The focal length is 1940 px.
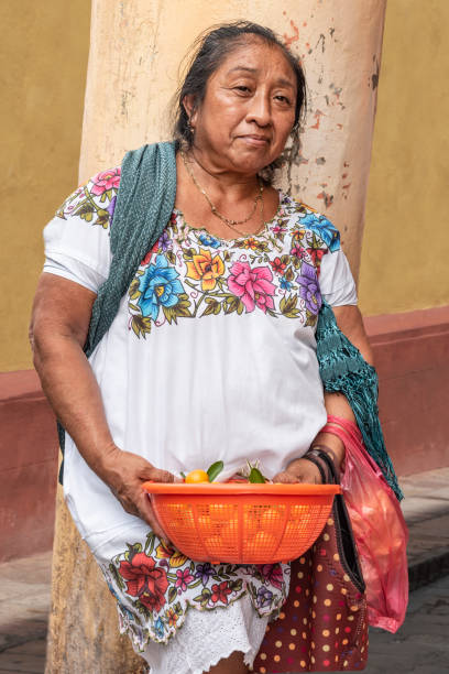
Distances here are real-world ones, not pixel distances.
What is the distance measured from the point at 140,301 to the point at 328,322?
0.53 meters

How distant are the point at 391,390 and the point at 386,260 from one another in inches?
44.6

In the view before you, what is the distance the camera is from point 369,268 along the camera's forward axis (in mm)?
13253

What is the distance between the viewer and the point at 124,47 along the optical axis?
5.80 metres

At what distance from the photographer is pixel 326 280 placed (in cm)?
468

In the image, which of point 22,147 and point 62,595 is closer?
point 62,595

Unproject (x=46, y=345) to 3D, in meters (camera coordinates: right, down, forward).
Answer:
(-0.40, 0.02, 4.32)

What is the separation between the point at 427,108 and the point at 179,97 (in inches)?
367

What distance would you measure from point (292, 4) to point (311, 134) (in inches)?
14.8

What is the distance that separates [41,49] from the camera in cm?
929

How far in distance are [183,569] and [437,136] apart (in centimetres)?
1006

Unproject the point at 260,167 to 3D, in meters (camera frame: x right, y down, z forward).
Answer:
(0.08, -0.39, 4.53)

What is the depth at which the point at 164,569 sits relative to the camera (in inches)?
170

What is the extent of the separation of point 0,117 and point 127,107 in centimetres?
337

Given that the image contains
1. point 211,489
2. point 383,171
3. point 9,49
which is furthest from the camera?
point 383,171

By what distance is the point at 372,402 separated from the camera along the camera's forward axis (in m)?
4.79

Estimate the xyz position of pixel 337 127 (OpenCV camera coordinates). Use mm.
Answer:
(328, -609, 5629)

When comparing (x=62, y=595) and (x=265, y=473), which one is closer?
(x=265, y=473)

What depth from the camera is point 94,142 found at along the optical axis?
19.5ft

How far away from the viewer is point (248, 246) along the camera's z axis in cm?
447

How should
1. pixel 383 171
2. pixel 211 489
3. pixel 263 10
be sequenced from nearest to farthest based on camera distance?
1. pixel 211 489
2. pixel 263 10
3. pixel 383 171

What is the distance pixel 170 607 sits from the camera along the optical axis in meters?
4.30
